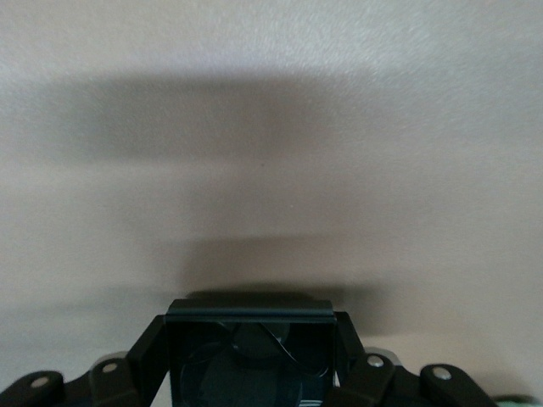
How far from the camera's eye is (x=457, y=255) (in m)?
0.144

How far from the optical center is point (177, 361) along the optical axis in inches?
5.19

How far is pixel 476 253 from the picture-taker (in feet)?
0.472

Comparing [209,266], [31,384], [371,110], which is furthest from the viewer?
[209,266]

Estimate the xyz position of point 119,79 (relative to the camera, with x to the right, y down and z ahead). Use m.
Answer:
(-0.057, -0.047, 0.121)

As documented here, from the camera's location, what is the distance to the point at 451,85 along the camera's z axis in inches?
4.75

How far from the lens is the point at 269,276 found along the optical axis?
149mm

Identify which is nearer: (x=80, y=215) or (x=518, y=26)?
(x=518, y=26)

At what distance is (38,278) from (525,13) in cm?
22.2

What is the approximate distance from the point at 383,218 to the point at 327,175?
1.21 inches

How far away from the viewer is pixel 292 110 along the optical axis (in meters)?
0.124

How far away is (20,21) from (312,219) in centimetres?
12.9

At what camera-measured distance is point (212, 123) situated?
12.6 centimetres

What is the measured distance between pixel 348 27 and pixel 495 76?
57 millimetres

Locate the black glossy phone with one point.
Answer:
[249,359]

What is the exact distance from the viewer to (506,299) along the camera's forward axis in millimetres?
151

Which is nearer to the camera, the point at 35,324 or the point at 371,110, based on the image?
the point at 371,110

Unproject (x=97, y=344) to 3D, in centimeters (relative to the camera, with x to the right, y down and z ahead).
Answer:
(-8.8, 7.0, 16.2)
